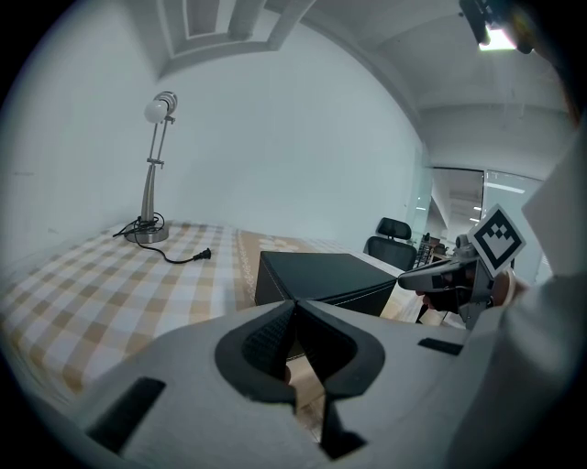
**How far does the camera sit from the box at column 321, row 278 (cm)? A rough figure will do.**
About 16 cm.

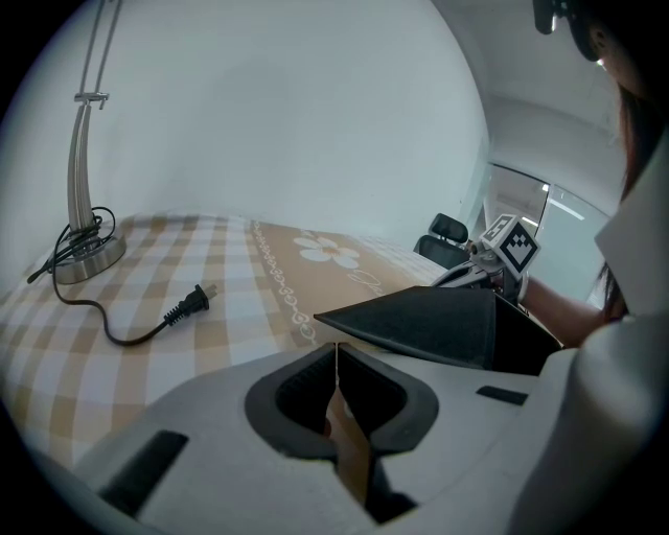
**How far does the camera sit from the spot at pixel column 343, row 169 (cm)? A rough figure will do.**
About 48 cm.

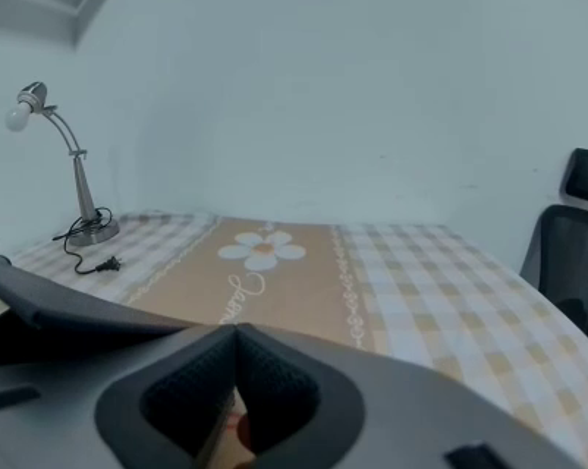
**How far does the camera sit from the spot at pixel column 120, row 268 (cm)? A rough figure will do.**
About 34 cm.

